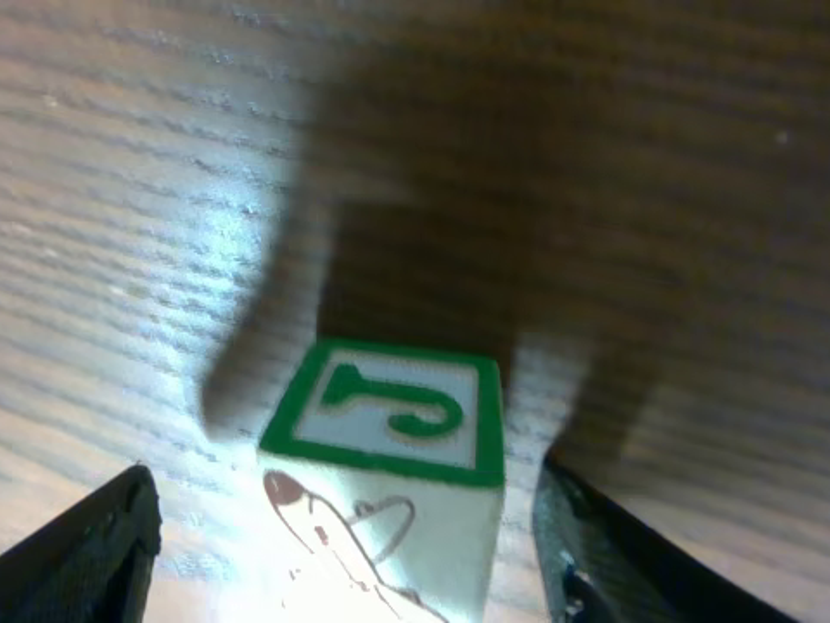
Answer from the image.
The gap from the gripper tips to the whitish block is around 1.3 in.
